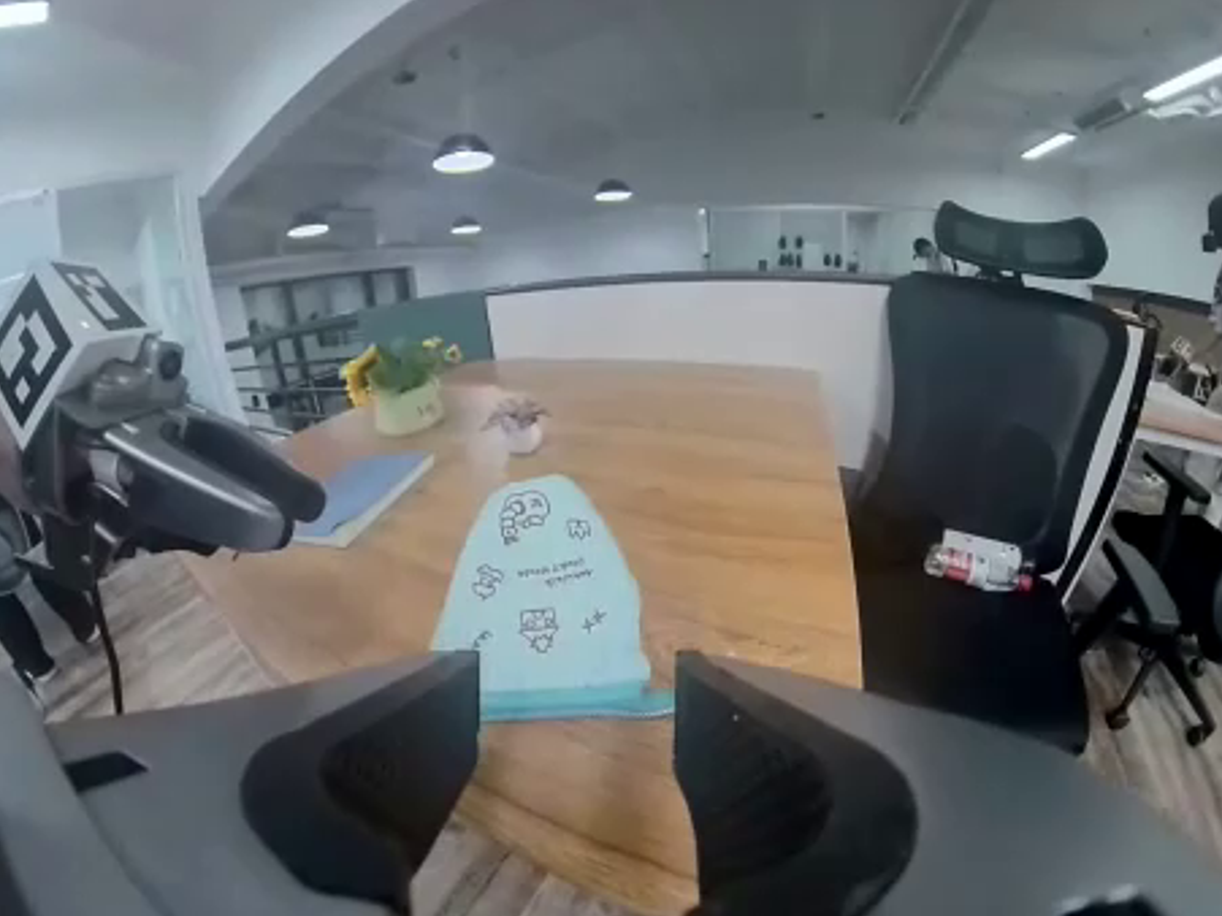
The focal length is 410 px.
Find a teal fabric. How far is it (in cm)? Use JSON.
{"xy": [540, 592], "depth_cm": 25.9}
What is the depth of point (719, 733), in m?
0.068
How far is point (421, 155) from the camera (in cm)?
387.6
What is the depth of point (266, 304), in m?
4.273
